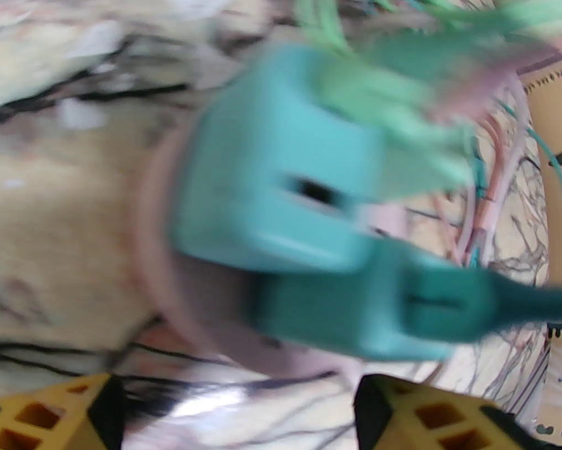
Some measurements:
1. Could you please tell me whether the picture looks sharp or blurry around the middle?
Blurry.
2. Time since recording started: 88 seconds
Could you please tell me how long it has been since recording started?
88 seconds.
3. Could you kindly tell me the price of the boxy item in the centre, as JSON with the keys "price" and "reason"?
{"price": null, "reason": "The price can't be told from the photo."}
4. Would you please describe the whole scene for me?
A blurry teal, boxy object with a cable sits on a rounded pinkish base, on a surface with a marbled pattern. Green and pink strands or wires are bunched towards the upper right, and thin dark lines or wires run across the left side. Two yellow gripper fingers with black edges show at the bottom.
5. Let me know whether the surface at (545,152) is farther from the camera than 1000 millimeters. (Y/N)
N
